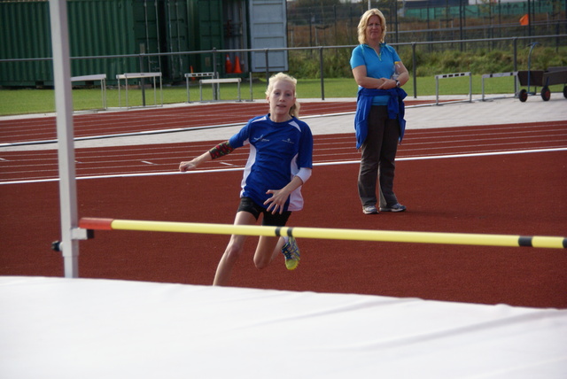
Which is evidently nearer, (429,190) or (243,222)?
(243,222)

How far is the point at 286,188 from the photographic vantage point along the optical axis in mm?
4957

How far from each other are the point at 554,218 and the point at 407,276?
2.48m

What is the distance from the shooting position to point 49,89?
32406 millimetres

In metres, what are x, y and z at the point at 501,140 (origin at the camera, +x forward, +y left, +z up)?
(13.77, -3.58, 0.81)

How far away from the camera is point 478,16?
44406 mm

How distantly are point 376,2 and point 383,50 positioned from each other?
35462mm

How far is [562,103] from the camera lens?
64.4 feet

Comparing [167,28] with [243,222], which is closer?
[243,222]

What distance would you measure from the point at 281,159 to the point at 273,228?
55.1 inches

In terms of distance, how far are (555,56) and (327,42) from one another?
12.5 m

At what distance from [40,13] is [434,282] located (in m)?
28.3

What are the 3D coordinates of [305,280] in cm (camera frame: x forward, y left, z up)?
(577, -15, -62)

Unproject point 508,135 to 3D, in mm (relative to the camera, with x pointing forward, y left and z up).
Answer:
(14352, -3838, 931)

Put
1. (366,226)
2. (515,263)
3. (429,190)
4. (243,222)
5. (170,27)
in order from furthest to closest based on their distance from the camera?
1. (170,27)
2. (429,190)
3. (366,226)
4. (515,263)
5. (243,222)

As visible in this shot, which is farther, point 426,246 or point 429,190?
point 429,190

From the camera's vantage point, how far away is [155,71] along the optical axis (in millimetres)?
31609

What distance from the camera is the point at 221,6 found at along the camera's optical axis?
32.2 metres

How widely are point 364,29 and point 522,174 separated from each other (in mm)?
3582

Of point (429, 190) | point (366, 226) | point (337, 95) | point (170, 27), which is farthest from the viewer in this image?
point (170, 27)

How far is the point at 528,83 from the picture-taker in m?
19.8

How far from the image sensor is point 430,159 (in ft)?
39.2

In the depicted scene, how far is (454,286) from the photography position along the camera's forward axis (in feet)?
18.0
